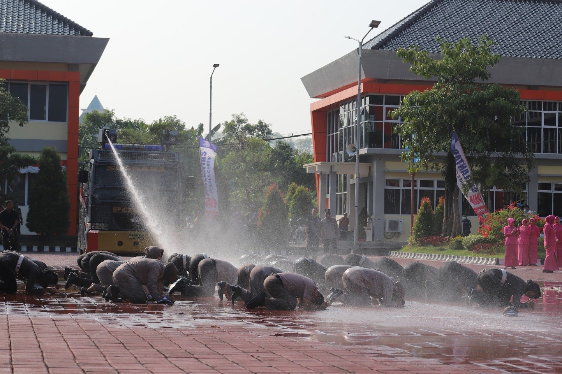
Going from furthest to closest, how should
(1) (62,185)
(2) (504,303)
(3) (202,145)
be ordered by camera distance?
(1) (62,185), (3) (202,145), (2) (504,303)

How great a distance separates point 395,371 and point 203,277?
7.70 metres

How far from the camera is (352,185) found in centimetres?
4606

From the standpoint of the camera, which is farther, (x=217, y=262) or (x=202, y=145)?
(x=202, y=145)

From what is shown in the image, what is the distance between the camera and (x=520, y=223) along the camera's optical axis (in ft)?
88.6

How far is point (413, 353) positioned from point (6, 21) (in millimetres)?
34024

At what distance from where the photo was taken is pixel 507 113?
30.9 metres

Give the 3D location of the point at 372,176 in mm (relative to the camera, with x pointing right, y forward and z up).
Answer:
(4805, 42683, 552)

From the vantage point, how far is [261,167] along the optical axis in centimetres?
6924

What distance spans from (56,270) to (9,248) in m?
6.36

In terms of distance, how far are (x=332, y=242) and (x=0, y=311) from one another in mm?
17412

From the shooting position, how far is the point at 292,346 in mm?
7505

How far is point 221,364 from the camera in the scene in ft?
20.9

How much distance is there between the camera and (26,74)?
3534cm

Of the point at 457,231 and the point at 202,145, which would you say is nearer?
the point at 202,145

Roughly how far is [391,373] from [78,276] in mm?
9221

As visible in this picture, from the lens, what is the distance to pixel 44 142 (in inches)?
1429

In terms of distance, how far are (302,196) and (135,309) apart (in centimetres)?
3289

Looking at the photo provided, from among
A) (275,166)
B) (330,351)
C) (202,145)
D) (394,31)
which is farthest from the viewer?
(275,166)

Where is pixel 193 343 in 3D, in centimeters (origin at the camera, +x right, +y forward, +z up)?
(-81, 749, -144)

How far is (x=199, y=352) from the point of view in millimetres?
6978

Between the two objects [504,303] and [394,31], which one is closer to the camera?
[504,303]

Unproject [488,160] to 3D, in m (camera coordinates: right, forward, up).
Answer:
(8.27, 32.43, 1.04)
